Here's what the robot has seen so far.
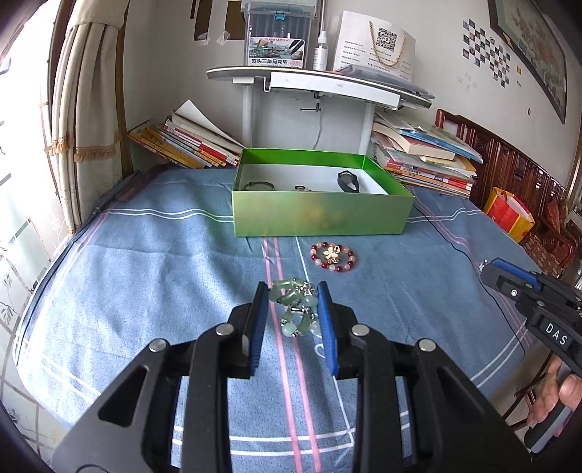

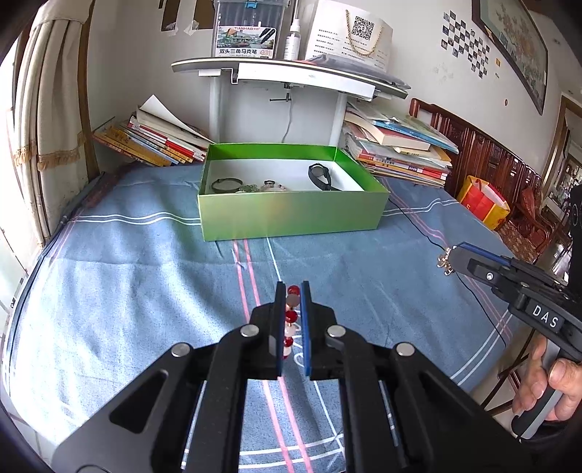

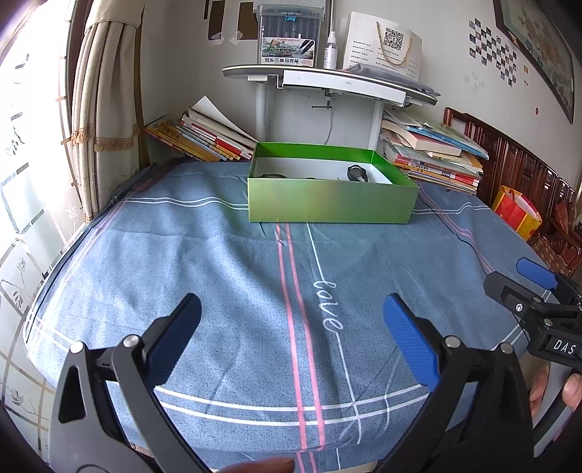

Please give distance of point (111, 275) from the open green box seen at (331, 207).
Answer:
13 inches
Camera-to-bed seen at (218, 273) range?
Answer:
10 inches
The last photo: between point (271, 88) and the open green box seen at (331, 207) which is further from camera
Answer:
Point (271, 88)
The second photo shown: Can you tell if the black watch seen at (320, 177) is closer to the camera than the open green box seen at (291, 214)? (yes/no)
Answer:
No
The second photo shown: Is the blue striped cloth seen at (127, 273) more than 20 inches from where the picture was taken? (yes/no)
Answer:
No
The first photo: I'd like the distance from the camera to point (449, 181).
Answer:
20 inches
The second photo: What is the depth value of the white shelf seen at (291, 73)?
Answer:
12 inches
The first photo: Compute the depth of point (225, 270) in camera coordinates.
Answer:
10 inches
